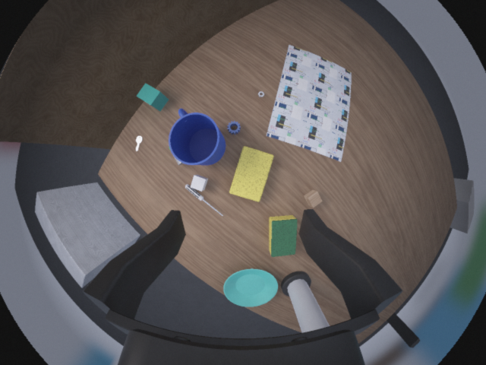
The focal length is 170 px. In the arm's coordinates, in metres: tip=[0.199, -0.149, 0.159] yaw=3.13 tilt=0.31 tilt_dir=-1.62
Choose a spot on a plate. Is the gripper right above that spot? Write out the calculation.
Plate: at (251, 287)
Going straight down, the gripper lands at: (241, 186)
Offset right in the image ≈ 0.023 m
Offset up in the image ≈ -0.297 m
Image right, in the arm's axes = (cos(yaw), sin(yaw)) = (cos(3.13), sin(3.13)) = (-1.000, 0.012)
Image up, in the arm's axes = (-sin(yaw), cos(yaw)) = (-0.012, -1.000)
Move = offset right * image right + offset up * image up = 0.023 * (-1.000, 0.012) + (-0.297) * (-0.012, -1.000) = (-0.019, 0.297) m
New position = tip + move = (0.199, -0.149) + (-0.019, 0.297) = (0.180, 0.148) m
Distance to move = sqrt((-0.019)^2 + 0.297^2) = 0.298 m
Lined up (within 0.02 m)? 0.298 >= 0.02, so no
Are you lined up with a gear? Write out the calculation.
Gear: at (234, 124)
Going straight down, the gripper lands at: (241, 186)
Offset right in the image ≈ -0.016 m
Offset up in the image ≈ 0.138 m
Image right, in the arm's axes = (cos(yaw), sin(yaw)) = (cos(3.13), sin(3.13)) = (-1.000, 0.012)
Image up, in the arm's axes = (-sin(yaw), cos(yaw)) = (-0.012, -1.000)
Move = offset right * image right + offset up * image up = -0.016 * (-1.000, 0.012) + 0.138 * (-0.012, -1.000) = (0.014, -0.138) m
New position = tip + move = (0.199, -0.149) + (0.014, -0.138) = (0.213, -0.287) m
Distance to move = sqrt(0.014^2 + (-0.138)^2) = 0.139 m
Lined up (within 0.02 m)? 0.139 >= 0.02, so no
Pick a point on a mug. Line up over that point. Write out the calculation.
Mug: at (196, 139)
Going straight down, the gripper lands at: (241, 186)
Offset right in the image ≈ -0.105 m
Offset up in the image ≈ 0.107 m
Image right, in the arm's axes = (cos(yaw), sin(yaw)) = (cos(3.13), sin(3.13)) = (-1.000, 0.012)
Image up, in the arm's axes = (-sin(yaw), cos(yaw)) = (-0.012, -1.000)
Move = offset right * image right + offset up * image up = -0.105 * (-1.000, 0.012) + 0.107 * (-0.012, -1.000) = (0.104, -0.108) m
New position = tip + move = (0.199, -0.149) + (0.104, -0.108) = (0.303, -0.257) m
Distance to move = sqrt(0.104^2 + (-0.108)^2) = 0.150 m
Lined up before the move (within 0.02 m)? 0.150 >= 0.02, so no
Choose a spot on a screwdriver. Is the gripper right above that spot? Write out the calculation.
Screwdriver: at (199, 196)
Going straight down, the gripper lands at: (241, 186)
Offset right in the image ≈ -0.099 m
Offset up in the image ≈ -0.026 m
Image right, in the arm's axes = (cos(yaw), sin(yaw)) = (cos(3.13), sin(3.13)) = (-1.000, 0.012)
Image up, in the arm's axes = (-sin(yaw), cos(yaw)) = (-0.012, -1.000)
Move = offset right * image right + offset up * image up = -0.099 * (-1.000, 0.012) + (-0.026) * (-0.012, -1.000) = (0.099, 0.025) m
New position = tip + move = (0.199, -0.149) + (0.099, 0.025) = (0.298, -0.124) m
Distance to move = sqrt(0.099^2 + 0.025^2) = 0.102 m
Lined up (within 0.02 m)? 0.102 >= 0.02, so no
